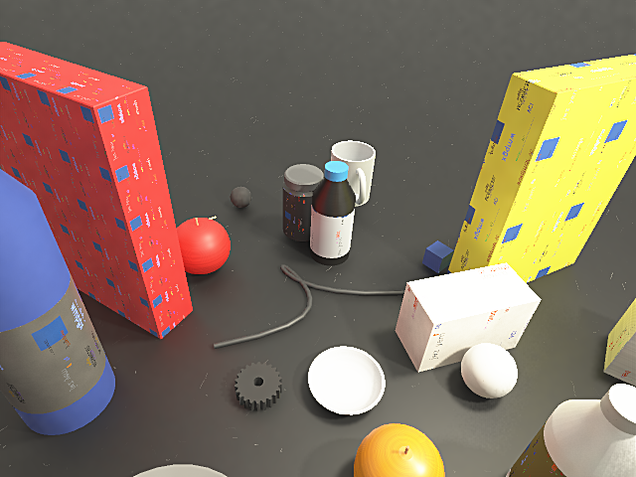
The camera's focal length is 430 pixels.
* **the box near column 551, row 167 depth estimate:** 46.6 cm
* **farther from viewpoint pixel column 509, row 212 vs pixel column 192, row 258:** Pixel column 192, row 258
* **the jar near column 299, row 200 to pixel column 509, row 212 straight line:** 27.1 cm
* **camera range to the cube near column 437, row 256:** 61.2 cm
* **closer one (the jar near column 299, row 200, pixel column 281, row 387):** Pixel column 281, row 387
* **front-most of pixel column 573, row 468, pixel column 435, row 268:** Pixel column 573, row 468
